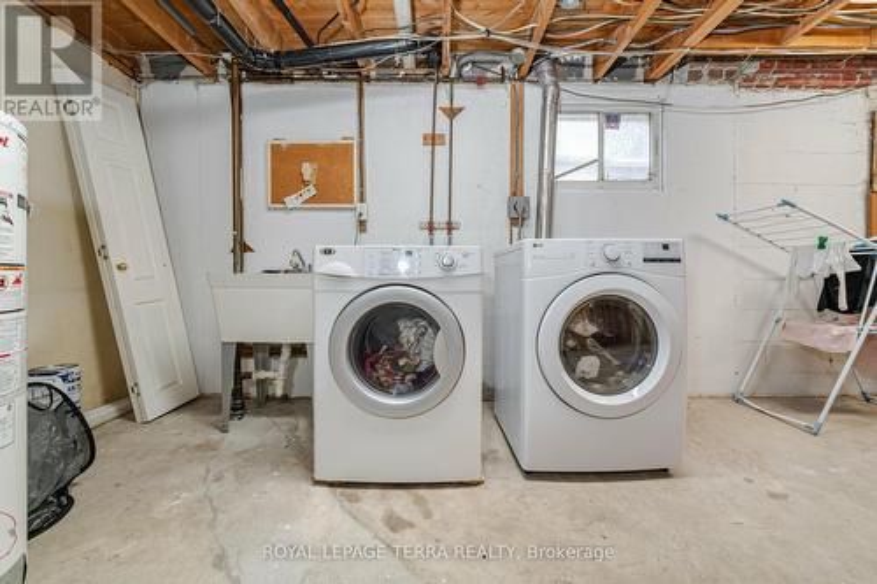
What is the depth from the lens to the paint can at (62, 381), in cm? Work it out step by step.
Edges: (28, 370), (81, 399)
Physical size across the line of sight ~ 25.4 cm
Size in the image = sqrt((81 - 28)**2 + (399 - 370)**2) = 60 px
Focal length ~ 420 px
Depth = focal length * physical size / size in the image = 420 * 25.4 / 60 = 177.8 cm
